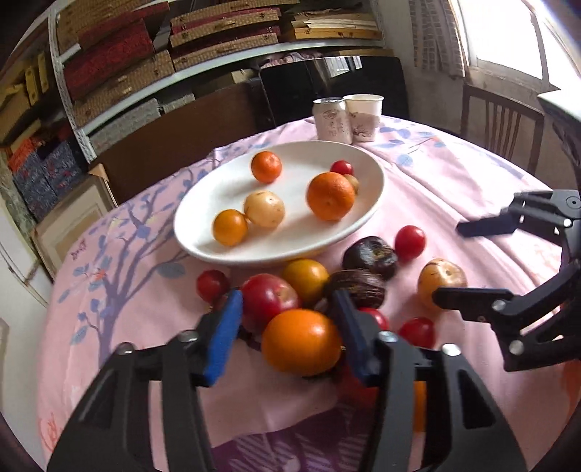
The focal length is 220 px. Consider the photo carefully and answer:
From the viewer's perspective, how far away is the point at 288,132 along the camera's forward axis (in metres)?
0.48

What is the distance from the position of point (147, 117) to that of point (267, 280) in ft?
3.68

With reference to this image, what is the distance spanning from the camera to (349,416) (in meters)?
0.10

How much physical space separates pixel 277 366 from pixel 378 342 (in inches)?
2.14

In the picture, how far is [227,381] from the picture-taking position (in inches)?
5.29

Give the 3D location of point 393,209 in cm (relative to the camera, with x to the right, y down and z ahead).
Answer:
(11.8, -3.4, 22.9)

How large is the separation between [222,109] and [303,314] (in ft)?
3.53

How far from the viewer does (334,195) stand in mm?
198

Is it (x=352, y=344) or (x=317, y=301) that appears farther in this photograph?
(x=317, y=301)

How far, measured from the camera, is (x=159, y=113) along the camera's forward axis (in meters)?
0.83

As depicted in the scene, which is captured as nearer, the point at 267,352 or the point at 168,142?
the point at 267,352

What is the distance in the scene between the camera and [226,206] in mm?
295

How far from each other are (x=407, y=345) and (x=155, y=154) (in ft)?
3.71

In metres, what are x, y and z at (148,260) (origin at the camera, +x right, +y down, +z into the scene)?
(-0.181, 0.028, 0.251)

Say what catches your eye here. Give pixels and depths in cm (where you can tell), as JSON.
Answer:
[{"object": "orange fruit", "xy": [301, 341], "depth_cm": 9.8}, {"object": "pale yellow fruit", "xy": [440, 278], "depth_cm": 12.7}, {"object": "white plate", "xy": [366, 214]}, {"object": "wooden chair", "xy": [498, 119]}, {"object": "large orange", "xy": [329, 195], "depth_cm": 19.9}]

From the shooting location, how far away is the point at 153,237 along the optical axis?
295mm

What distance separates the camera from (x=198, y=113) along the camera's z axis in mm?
863

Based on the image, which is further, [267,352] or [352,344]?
[267,352]
